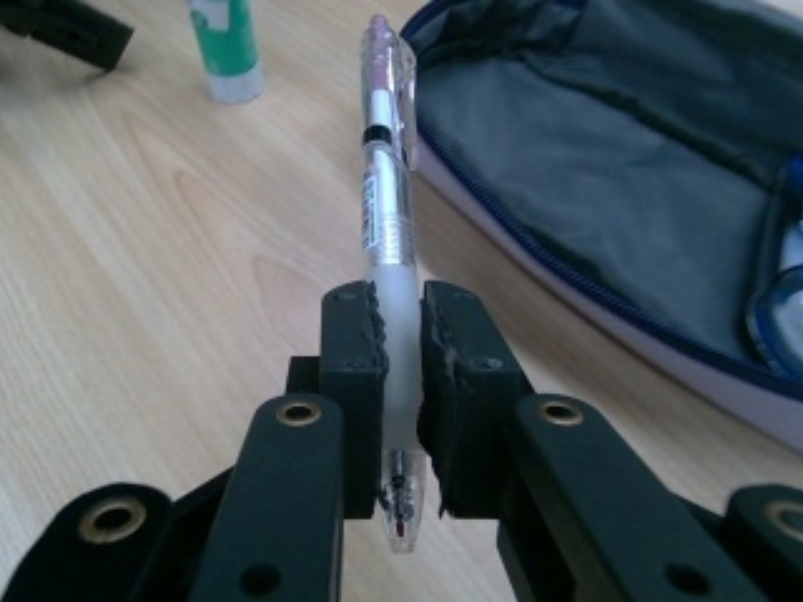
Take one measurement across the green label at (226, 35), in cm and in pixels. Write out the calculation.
Actual size ≈ 2.2 cm
Endpoints: (200, 40), (252, 31)
Apparent size = sqrt((252 - 200)^2 + (40 - 31)^2) = 53 px
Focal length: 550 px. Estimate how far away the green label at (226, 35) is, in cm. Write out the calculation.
Depth = focal length * actual size / apparent size = 550 * 2.2 / 53 = 22.8 cm
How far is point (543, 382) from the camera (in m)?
0.176
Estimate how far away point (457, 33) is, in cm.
23.3
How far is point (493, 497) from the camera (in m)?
0.078
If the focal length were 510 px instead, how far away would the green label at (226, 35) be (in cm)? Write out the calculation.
Depth = focal length * actual size / apparent size = 510 * 2.2 / 53 = 21.2 cm
